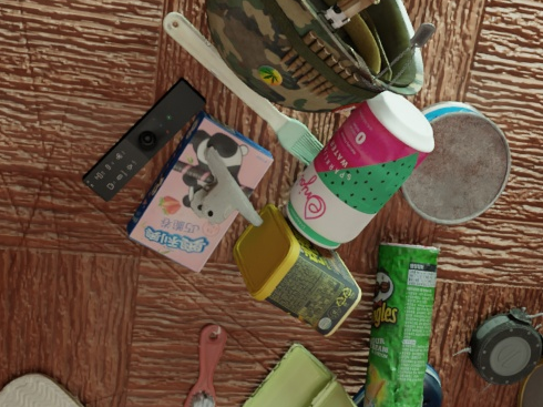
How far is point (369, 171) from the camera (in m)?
1.03
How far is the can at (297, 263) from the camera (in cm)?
110.3
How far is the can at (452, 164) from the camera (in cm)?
114.1
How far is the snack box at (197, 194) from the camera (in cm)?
108.1
